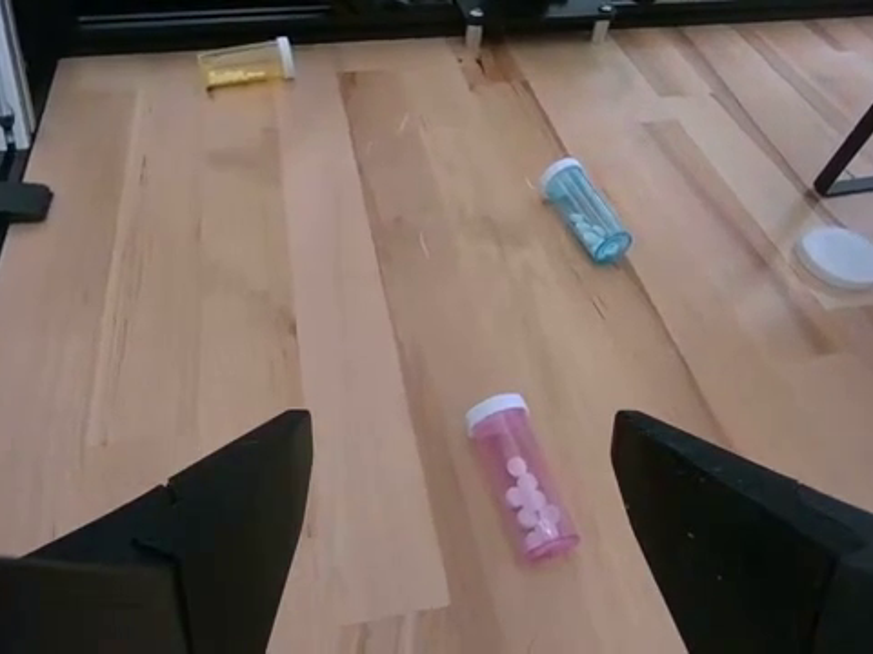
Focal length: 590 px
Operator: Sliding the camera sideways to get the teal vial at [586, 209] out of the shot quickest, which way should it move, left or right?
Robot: left
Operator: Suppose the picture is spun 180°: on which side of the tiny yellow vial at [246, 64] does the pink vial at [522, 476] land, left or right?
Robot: left
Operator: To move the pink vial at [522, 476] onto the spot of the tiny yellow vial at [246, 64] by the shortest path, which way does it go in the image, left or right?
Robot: left
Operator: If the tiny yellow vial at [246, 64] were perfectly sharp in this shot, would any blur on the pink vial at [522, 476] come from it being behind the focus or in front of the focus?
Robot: in front of the focus
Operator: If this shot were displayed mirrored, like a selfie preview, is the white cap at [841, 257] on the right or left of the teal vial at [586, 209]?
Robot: left
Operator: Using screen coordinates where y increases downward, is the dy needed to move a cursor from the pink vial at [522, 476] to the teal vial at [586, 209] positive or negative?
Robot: negative
